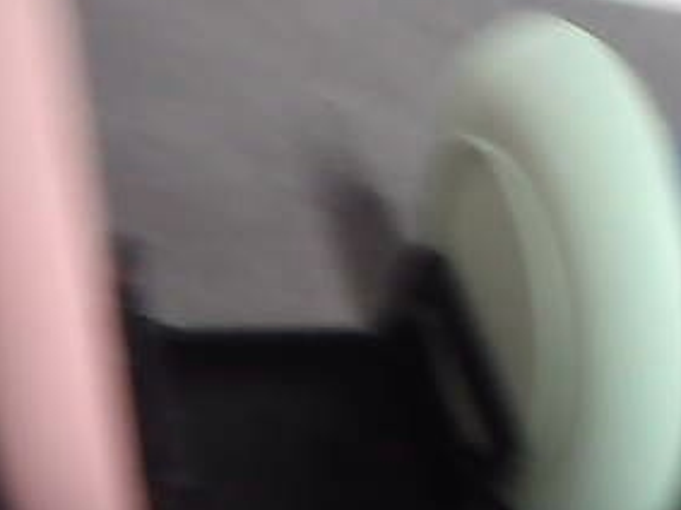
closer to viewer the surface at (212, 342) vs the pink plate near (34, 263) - The pink plate near (34, 263)
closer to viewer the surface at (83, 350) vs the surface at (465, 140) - The surface at (83, 350)
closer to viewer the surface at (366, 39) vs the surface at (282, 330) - The surface at (282, 330)
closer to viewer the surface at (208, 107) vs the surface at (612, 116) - The surface at (612, 116)
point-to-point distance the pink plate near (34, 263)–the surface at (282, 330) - 9 in
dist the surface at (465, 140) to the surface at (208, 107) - 9 in
